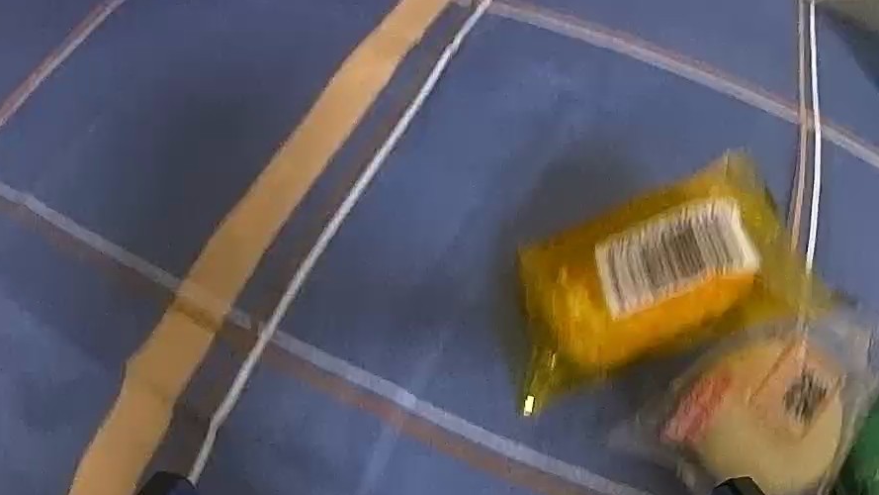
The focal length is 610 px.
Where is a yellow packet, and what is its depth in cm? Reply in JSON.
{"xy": [632, 283], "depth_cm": 18.1}
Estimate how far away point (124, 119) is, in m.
0.277
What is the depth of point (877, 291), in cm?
23.9
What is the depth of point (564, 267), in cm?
20.1
